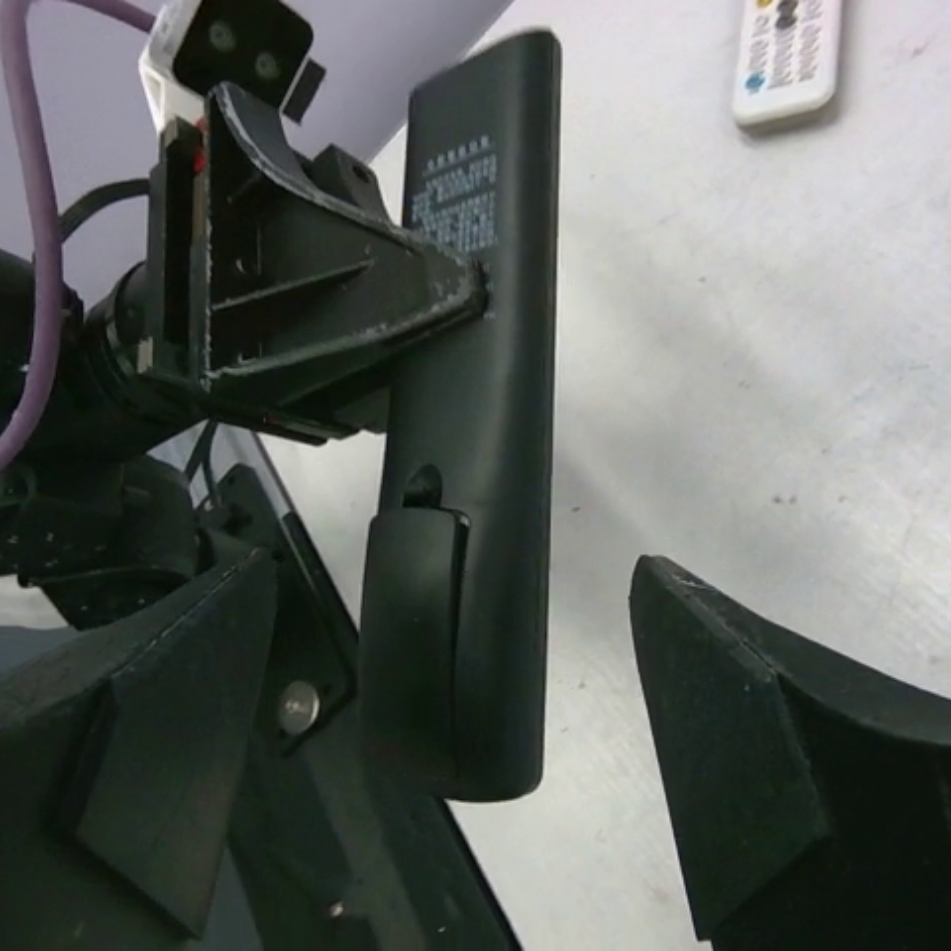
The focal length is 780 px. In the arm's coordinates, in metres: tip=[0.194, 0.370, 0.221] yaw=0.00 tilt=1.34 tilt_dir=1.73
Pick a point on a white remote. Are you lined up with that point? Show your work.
White remote: at (789, 50)
Spot straight below the gripper: (506, 594)
Gap right in the image ~ 0.068 m
Gap up in the image ~ 0.307 m
Image right, in the arm's axes = (cos(yaw), sin(yaw)) = (cos(0.00), sin(0.00)) = (1.000, 0.000)
Image up, in the arm's axes = (-sin(yaw), cos(yaw)) = (0.000, 1.000)
Move = gap right * image right + gap up * image up = 0.068 * (1.000, 0.000) + 0.307 * (0.000, 1.000) = (0.068, 0.307) m
Target = tip + move = (0.194, 0.370) + (0.068, 0.307) = (0.262, 0.677) m
Distance to move = sqrt(0.068**2 + 0.307**2) = 0.314 m
Lined up (within 0.02 m)? 0.314 >= 0.02, so no
